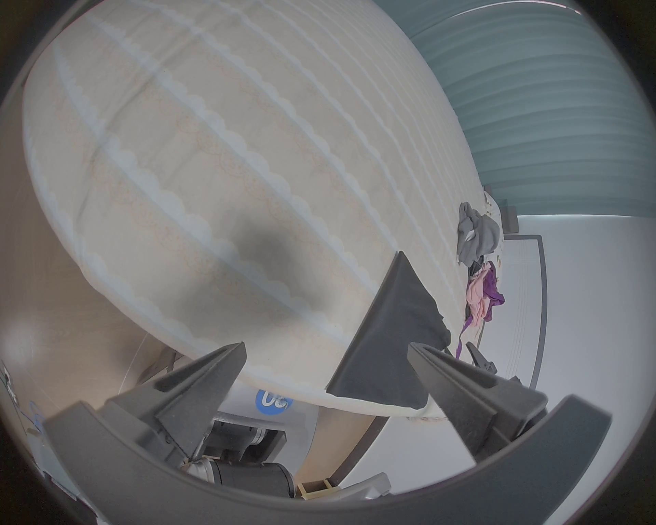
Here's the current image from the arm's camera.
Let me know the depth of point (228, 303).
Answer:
Around 131 mm
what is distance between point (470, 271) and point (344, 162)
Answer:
Around 682 mm
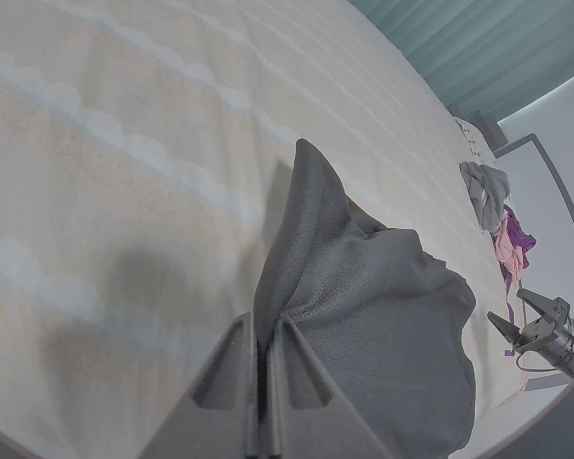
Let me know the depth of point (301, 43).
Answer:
Around 246 mm
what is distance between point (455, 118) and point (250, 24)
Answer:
Around 1604 mm
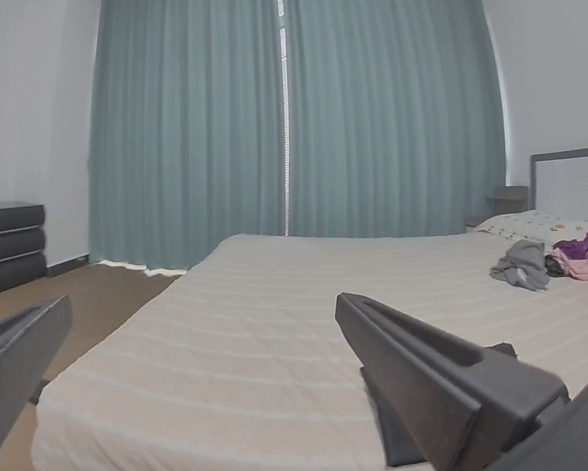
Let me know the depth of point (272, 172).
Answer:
Around 1975 mm
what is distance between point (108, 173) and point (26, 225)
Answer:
Around 786 mm
